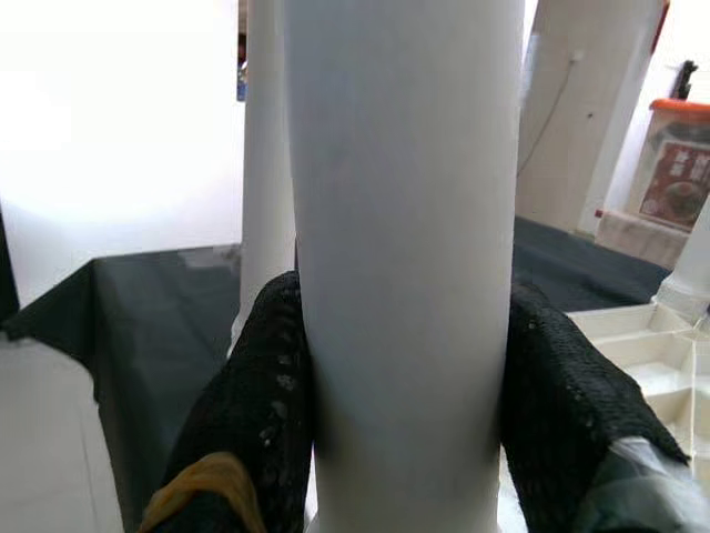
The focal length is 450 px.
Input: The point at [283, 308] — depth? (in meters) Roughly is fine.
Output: Looks like 0.07 meters.
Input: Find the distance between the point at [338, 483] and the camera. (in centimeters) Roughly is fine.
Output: Close to 8 centimeters.
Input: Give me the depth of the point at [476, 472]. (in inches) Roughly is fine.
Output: It's roughly 3 inches from the lens.
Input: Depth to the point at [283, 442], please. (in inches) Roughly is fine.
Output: The depth is 2 inches.
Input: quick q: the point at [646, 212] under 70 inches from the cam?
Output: yes
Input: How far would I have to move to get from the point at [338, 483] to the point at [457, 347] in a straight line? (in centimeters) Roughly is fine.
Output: approx 3 centimeters
